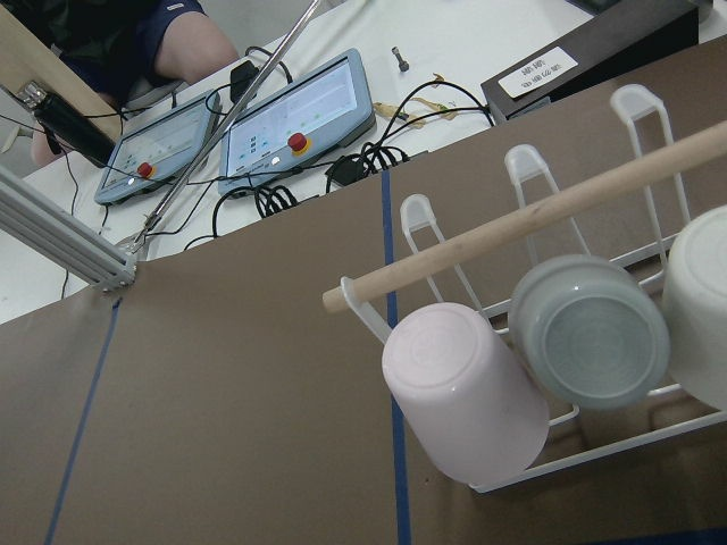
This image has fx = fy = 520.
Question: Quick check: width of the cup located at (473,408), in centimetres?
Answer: 6.2 cm

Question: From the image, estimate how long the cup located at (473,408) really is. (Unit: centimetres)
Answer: 10.2 cm

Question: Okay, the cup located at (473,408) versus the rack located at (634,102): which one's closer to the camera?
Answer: The cup

